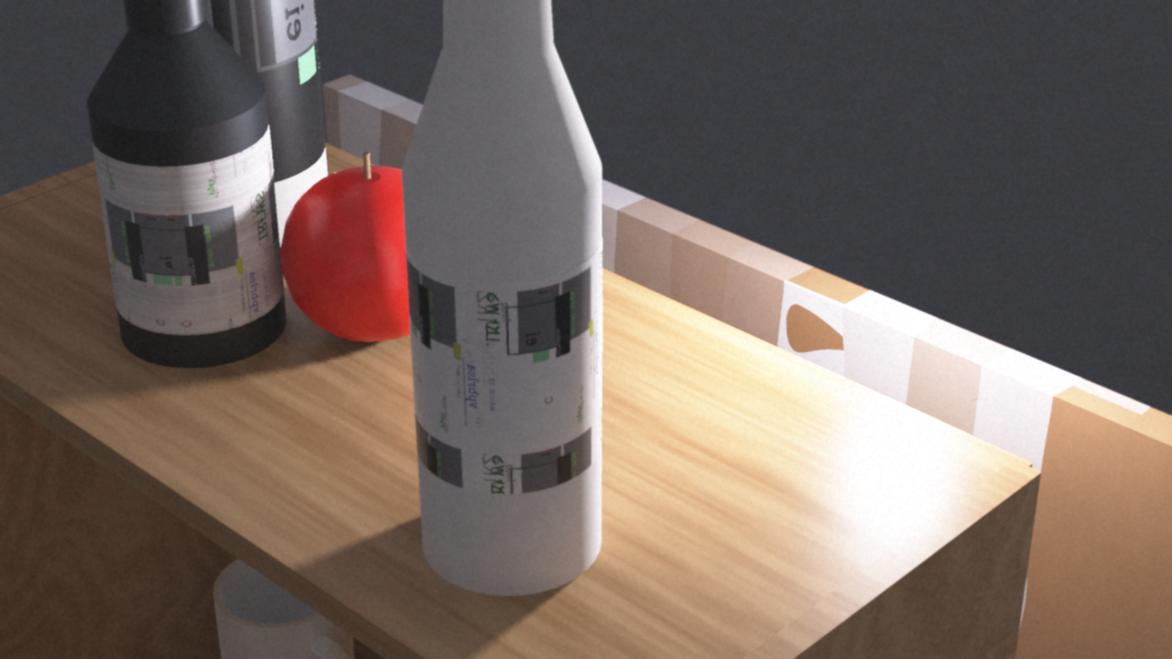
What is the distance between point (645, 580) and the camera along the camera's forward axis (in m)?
0.63

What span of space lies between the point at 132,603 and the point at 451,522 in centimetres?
44.4

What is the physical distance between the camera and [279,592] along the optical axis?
1.03m

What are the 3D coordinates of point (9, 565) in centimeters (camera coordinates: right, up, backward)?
(-28.0, -11.4, -94.0)

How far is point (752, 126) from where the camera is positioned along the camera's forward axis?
3.75 metres

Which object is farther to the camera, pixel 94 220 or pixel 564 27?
pixel 564 27

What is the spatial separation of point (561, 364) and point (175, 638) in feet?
1.72

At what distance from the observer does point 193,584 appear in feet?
3.40

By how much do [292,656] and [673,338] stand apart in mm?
316

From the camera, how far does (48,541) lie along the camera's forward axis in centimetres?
95.2

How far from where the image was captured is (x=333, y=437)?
705 millimetres

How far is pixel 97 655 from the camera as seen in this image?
100.3 centimetres

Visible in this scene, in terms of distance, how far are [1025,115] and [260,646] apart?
10.055 ft

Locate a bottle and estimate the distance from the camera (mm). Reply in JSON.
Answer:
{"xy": [187, 191], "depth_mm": 709}

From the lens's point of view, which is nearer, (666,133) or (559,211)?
(559,211)

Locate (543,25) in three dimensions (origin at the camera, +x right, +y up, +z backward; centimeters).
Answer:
(-1.2, 8.6, -54.9)

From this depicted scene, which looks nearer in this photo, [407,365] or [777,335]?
[407,365]

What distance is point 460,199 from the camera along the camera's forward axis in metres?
0.56
